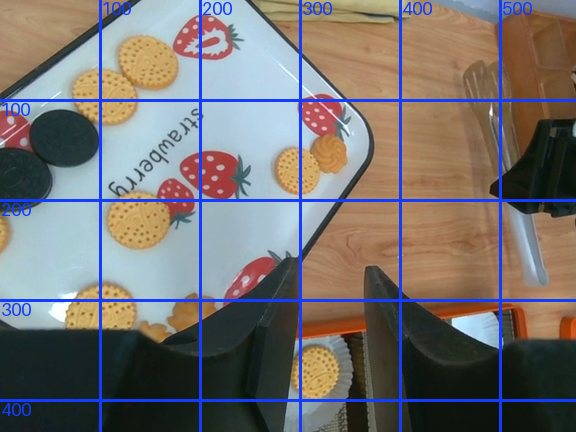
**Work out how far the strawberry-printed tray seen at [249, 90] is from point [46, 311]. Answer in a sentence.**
The Euclidean distance from the strawberry-printed tray seen at [249, 90] to point [46, 311] measures 26.0 cm.

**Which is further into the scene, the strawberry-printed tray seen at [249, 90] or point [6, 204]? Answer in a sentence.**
Comparing point [6, 204] and the strawberry-printed tray seen at [249, 90], the more distant object is the strawberry-printed tray seen at [249, 90].

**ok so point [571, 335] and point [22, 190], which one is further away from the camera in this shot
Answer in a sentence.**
Depth comparison of point [571, 335] and point [22, 190]: the farther is point [571, 335].

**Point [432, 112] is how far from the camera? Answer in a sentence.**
From where the picture was taken, point [432, 112] is about 49.2 cm away.

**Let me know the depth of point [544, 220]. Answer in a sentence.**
In camera coordinates, point [544, 220] has a depth of 54.6 cm.

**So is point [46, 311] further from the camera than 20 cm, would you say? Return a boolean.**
true

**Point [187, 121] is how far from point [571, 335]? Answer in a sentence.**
Taking depth into account, point [571, 335] and point [187, 121] are 58.5 cm apart.

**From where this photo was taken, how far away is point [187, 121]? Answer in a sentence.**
The z-distance from the camera to point [187, 121] is 37.3 cm.

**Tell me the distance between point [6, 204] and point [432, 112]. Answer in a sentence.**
The distance separating point [6, 204] and point [432, 112] is roughly 45.4 cm.

